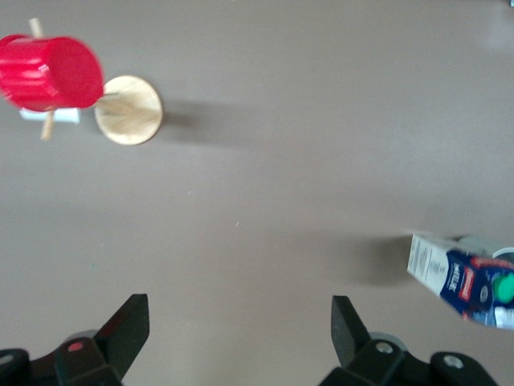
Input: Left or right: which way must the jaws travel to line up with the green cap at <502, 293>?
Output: It's right for the green cap at <502, 293>.
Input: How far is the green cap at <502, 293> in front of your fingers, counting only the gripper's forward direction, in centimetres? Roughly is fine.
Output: Estimated 22 centimetres.
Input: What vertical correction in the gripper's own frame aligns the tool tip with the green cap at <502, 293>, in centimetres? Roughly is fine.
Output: Move 8 centimetres down.
